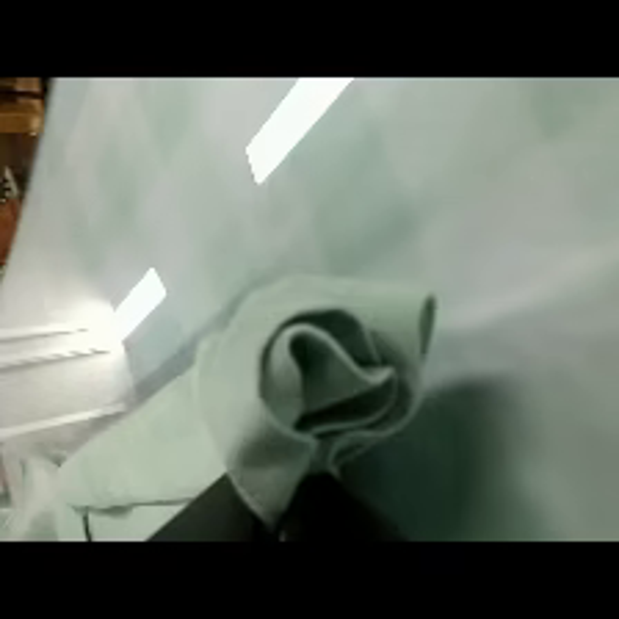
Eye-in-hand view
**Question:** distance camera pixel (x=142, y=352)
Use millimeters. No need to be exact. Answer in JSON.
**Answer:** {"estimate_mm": 344}

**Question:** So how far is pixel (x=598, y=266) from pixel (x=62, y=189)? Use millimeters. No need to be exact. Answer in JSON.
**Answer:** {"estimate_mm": 346}

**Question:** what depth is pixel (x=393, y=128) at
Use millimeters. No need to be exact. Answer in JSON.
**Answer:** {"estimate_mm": 162}

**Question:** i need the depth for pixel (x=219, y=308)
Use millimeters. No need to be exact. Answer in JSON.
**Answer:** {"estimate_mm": 260}

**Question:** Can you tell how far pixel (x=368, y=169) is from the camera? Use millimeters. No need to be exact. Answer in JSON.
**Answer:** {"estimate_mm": 171}

